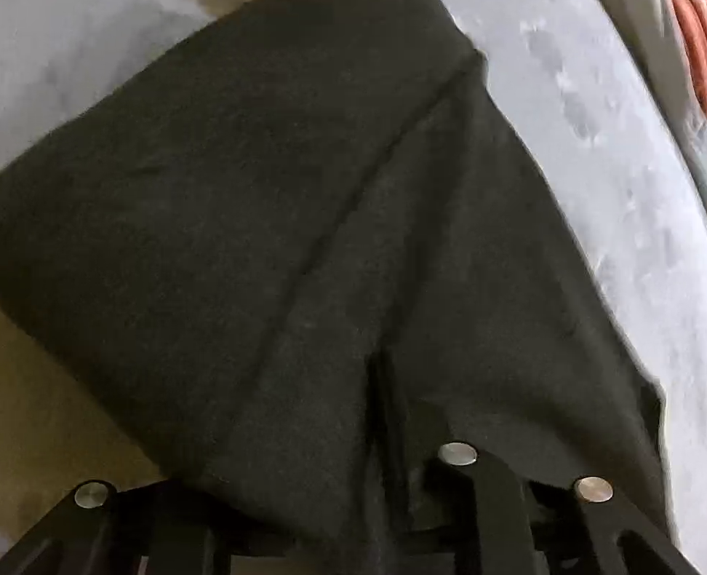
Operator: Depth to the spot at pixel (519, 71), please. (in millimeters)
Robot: The spot at pixel (519, 71) is at a depth of 250 millimeters.
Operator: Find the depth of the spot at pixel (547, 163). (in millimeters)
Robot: In this image, the depth of the spot at pixel (547, 163) is roughly 236 millimeters.
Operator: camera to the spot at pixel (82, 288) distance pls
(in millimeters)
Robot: Measured from the camera, the spot at pixel (82, 288) is 75 millimeters away.
